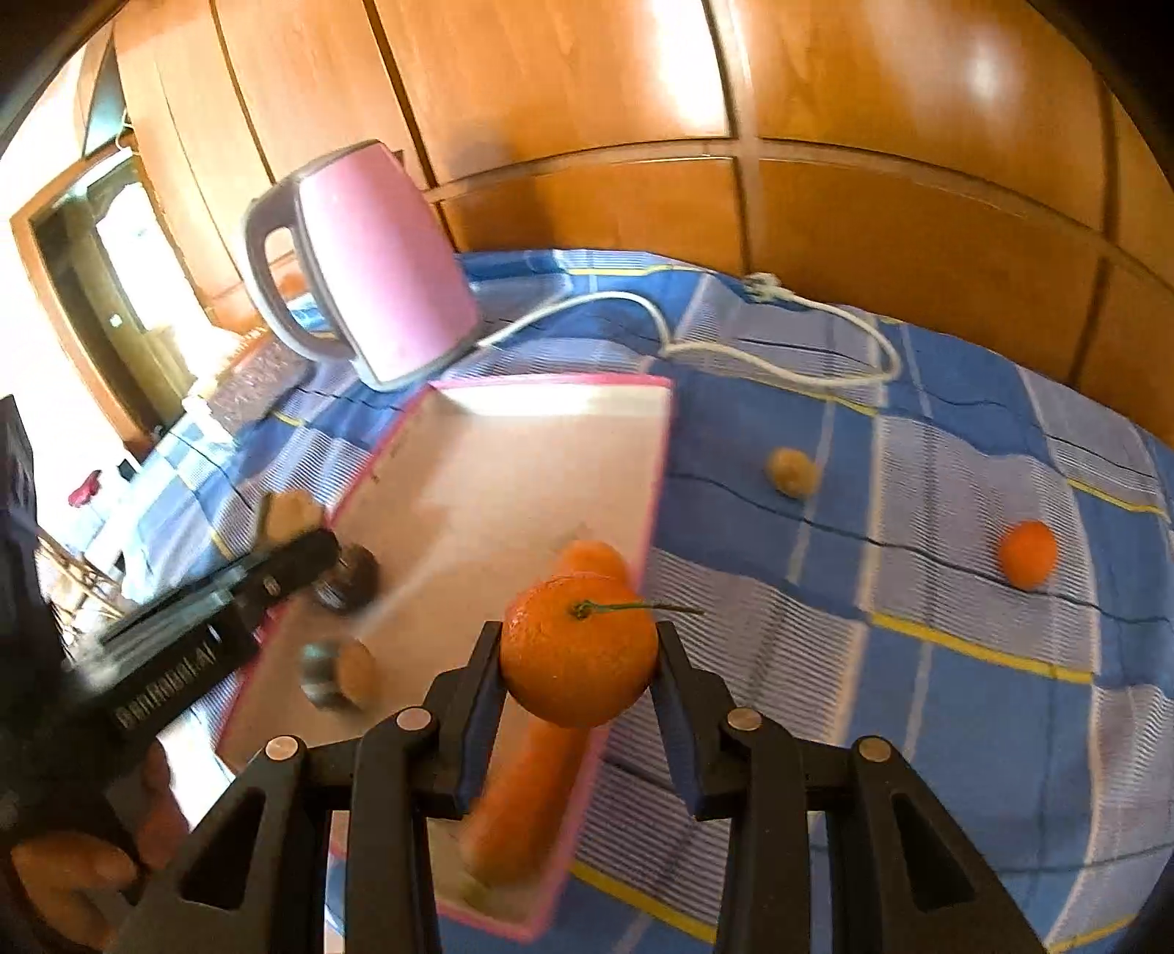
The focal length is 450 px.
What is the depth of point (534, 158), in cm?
37.5
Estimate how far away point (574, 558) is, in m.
0.197
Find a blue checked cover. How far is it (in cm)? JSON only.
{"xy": [862, 607], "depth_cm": 18.2}
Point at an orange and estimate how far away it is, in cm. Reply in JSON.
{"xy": [577, 674], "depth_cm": 9.2}
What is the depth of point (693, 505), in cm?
24.2
